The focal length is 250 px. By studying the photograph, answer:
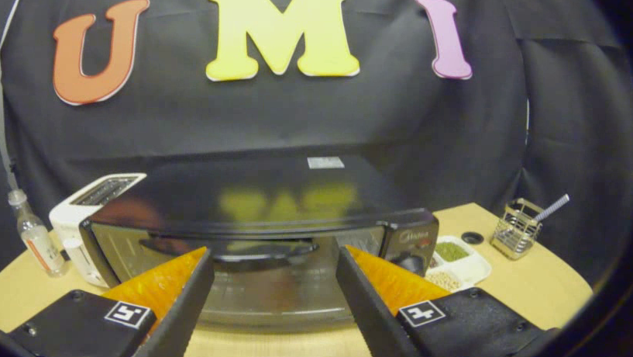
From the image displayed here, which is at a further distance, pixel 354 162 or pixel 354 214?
pixel 354 162

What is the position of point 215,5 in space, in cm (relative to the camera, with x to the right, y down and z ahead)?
(-22.0, -46.1, 40.8)

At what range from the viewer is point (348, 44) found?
503mm

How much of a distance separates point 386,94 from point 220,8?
18.24 inches

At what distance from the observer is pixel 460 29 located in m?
0.518

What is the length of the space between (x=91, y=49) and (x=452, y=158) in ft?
3.430

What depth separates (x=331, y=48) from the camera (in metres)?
0.498

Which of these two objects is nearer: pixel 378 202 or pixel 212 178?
pixel 378 202

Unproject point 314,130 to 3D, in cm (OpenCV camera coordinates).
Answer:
(-0.2, -11.9, 53.7)

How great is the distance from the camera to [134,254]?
0.173 meters

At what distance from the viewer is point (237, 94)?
0.483 meters

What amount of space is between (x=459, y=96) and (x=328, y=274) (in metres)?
0.649

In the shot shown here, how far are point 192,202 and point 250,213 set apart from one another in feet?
0.218

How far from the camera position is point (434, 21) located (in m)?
0.500

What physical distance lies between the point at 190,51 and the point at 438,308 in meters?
0.608

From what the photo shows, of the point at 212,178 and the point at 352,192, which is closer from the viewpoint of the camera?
the point at 352,192

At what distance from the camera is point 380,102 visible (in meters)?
0.550

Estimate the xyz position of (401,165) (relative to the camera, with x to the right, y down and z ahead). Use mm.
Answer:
(219, -33, 611)

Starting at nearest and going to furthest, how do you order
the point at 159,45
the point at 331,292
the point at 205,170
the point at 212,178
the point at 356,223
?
the point at 356,223 < the point at 331,292 < the point at 212,178 < the point at 205,170 < the point at 159,45

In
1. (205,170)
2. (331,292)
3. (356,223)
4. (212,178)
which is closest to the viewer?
(356,223)

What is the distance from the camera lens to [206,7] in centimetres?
40.4

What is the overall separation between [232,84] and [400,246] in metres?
0.477

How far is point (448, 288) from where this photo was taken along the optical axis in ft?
0.990
